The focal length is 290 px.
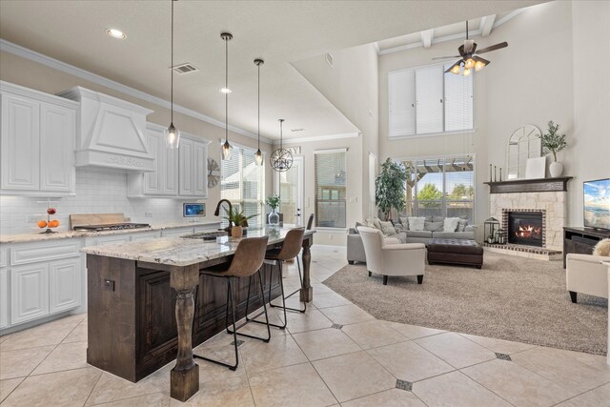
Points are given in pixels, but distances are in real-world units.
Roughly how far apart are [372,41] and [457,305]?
329 centimetres

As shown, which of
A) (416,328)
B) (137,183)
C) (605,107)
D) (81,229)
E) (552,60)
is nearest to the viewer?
(416,328)

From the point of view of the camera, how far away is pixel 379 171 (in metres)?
10.0

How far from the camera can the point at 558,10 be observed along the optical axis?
6777 millimetres

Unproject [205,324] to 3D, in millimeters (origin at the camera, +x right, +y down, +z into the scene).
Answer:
(-921, 1119, 2670)

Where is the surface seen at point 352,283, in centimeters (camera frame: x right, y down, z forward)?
(74, 126, 454)

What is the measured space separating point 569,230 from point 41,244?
317 inches

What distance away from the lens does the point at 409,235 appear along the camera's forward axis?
26.4 feet

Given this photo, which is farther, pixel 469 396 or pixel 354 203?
pixel 354 203

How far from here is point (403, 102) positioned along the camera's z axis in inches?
390

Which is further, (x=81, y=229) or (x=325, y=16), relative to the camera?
(x=81, y=229)

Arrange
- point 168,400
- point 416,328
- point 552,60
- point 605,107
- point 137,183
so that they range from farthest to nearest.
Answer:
1. point 552,60
2. point 605,107
3. point 137,183
4. point 416,328
5. point 168,400

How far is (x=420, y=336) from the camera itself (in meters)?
2.76

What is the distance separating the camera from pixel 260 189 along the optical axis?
7895 millimetres

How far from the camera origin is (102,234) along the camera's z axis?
11.1 ft

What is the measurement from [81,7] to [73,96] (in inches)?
51.6

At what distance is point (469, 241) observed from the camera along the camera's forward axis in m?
6.25

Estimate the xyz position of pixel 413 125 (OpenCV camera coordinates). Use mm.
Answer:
(3647, -2635, 9734)

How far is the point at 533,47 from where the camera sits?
7422 mm

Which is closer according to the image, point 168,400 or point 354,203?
point 168,400

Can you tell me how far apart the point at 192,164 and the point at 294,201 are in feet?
12.1

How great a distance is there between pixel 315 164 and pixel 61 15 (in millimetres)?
6029

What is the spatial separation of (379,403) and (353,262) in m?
4.08
